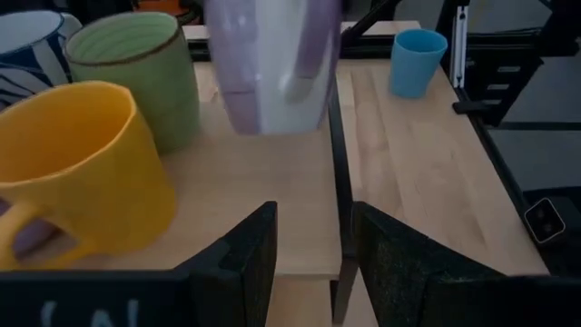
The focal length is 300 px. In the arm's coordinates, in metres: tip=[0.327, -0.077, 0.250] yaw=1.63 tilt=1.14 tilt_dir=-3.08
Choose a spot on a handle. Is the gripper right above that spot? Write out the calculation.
Handle: pixel (23, 212)
Spot straight below the gripper: below the picture
Gap right in the picture ≈ -0.148 m
Gap up in the picture ≈ 0.025 m
Picture right, in the arm's axes = (cos(yaw), sin(yaw)) = (cos(1.63), sin(1.63)) = (-0.059, 0.998)
Picture up, in the arm's axes = (-sin(yaw), cos(yaw)) = (-0.998, -0.059)
Move = gap right × picture right + gap up × picture up = -0.148 × (-0.059, 0.998) + 0.025 × (-0.998, -0.059) = (-0.016, -0.149) m
New position = tip + move = (0.327, -0.077) + (-0.016, -0.149) = (0.311, -0.226) m
Length of the move = √((-0.016)² + (-0.149)²) = 0.150 m
Lined up (within 0.02 m)? 0.150 ≥ 0.02, so no
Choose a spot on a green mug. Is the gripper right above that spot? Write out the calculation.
Green mug: pixel (156, 69)
Spot straight below the gripper: below the picture
Gap right in the picture ≈ -0.110 m
Gap up in the picture ≈ 0.138 m
Picture right, in the arm's axes = (cos(yaw), sin(yaw)) = (cos(1.63), sin(1.63)) = (-0.059, 0.998)
Picture up, in the arm's axes = (-sin(yaw), cos(yaw)) = (-0.998, -0.059)
Move = gap right × picture right + gap up × picture up = -0.110 × (-0.059, 0.998) + 0.138 × (-0.998, -0.059) = (-0.131, -0.118) m
New position = tip + move = (0.327, -0.077) + (-0.131, -0.118) = (0.196, -0.195) m
Length of the move = √((-0.131)² + (-0.118)²) = 0.176 m
Lined up (within 0.02 m)? 0.176 ≥ 0.02, so no
